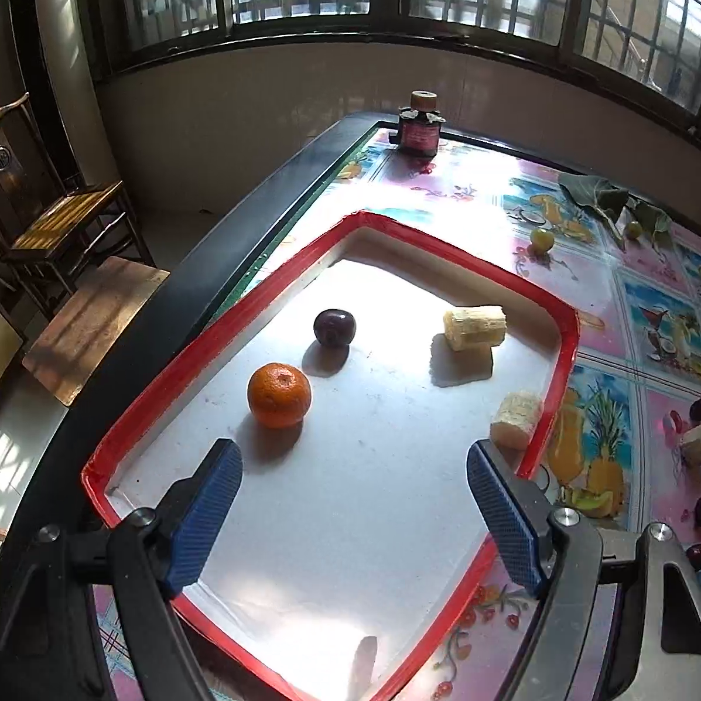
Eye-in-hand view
Q: Tell me the width of the tangerine in the real world. Reply in plain English.
A: In reality, the tangerine is 3.4 cm wide.
Q: camera to the tangerine distance pls
Reply in plain English.
A: Judging by eye, the tangerine is 18.5 cm from the camera.
Q: How far is the tangerine at pixel (278, 389) from the red-rimmed white tray at pixel (353, 534)? Reply in plain English.
A: The vector from the tangerine at pixel (278, 389) to the red-rimmed white tray at pixel (353, 534) has a length of 8.6 cm.
